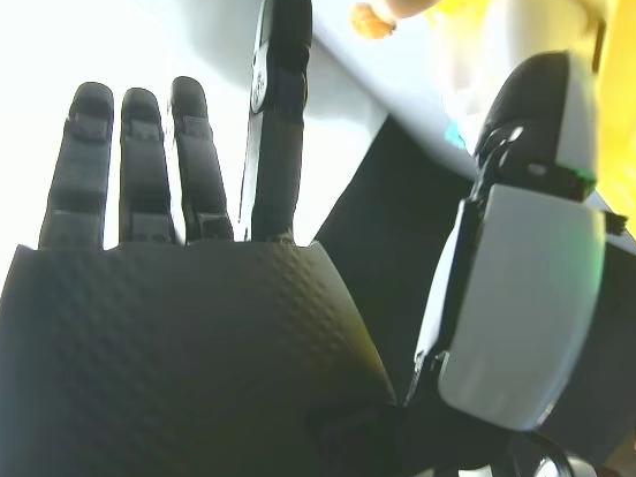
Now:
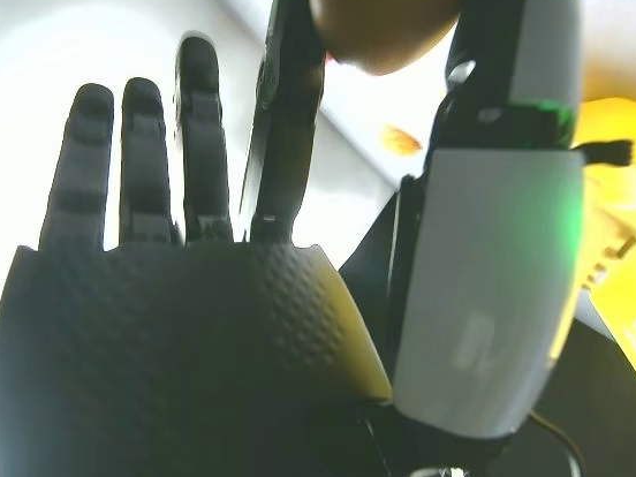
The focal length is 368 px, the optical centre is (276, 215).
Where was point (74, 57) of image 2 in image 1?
out of view
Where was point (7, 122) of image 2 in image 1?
out of view
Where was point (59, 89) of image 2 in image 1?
[23, 3]
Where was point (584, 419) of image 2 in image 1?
[596, 322]
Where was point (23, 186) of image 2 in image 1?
[2, 107]
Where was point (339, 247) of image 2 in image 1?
[335, 175]
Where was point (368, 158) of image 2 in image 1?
[353, 75]
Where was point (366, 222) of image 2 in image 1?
[361, 148]
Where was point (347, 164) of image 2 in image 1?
[332, 83]
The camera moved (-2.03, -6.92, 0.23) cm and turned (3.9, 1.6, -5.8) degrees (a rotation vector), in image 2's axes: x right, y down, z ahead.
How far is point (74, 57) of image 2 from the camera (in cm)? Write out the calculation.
Match in image 1: out of view, so can't triangulate
Depth ≈ 27.9 cm
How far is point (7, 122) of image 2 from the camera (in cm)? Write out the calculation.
Match in image 1: out of view, so can't triangulate
Depth ≈ 27.4 cm
